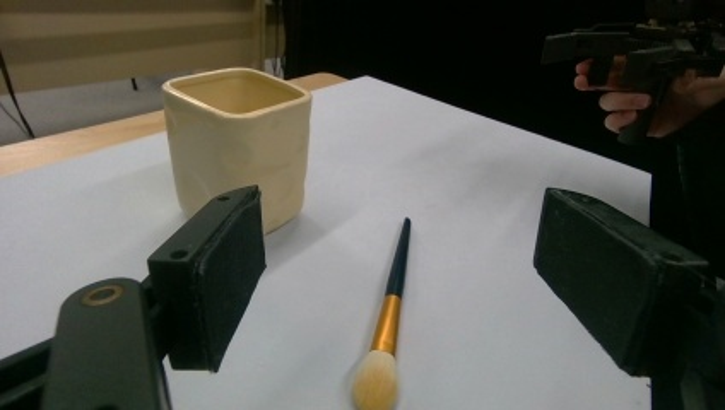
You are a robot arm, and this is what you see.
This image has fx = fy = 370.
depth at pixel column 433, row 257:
31.7 centimetres
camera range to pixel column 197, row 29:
159.8 centimetres
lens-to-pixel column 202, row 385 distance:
20.1 centimetres
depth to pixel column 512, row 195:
42.1 centimetres
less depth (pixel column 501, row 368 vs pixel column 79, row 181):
Pixel column 501, row 368
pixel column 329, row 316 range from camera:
25.1 centimetres
